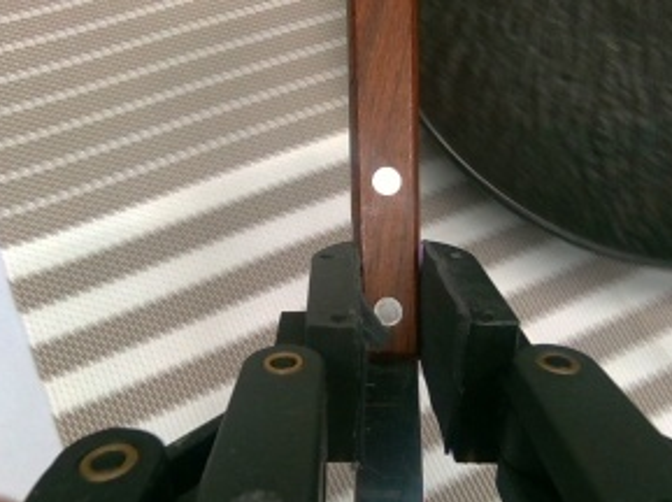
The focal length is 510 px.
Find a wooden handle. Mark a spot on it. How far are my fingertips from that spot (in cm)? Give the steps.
Where the fingertips would meet: pixel (382, 288), depth ~ 11.2 cm
Wooden handle: pixel (375, 231), depth ~ 9.4 cm
Ahead = object depth - fingertip depth = 9.4 - 11.2 = -1.8 cm
Right of the fingertips ~ -0.3 cm
Down from the fingertips ~ -1.1 cm
Distance = sqrt(ahead**2 + right**2 + down**2) = sqrt((-1.8)**2 + (-0.3)**2 + (-1.1)**2) = 2.1 cm
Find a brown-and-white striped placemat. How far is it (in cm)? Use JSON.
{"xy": [154, 110], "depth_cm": 18.2}
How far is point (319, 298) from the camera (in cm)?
8.3
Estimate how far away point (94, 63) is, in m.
0.185
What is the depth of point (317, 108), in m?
0.189
